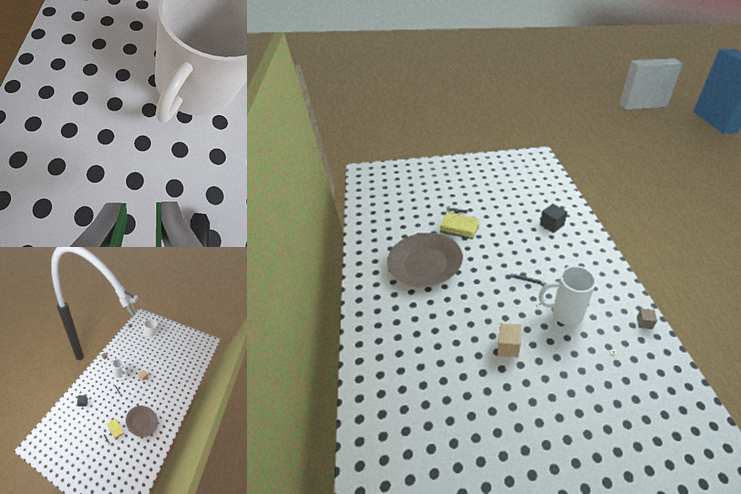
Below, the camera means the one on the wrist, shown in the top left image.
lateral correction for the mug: right
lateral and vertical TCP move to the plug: right by 2 inches, down by 2 inches
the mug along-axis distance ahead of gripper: 6 inches
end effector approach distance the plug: 2 inches
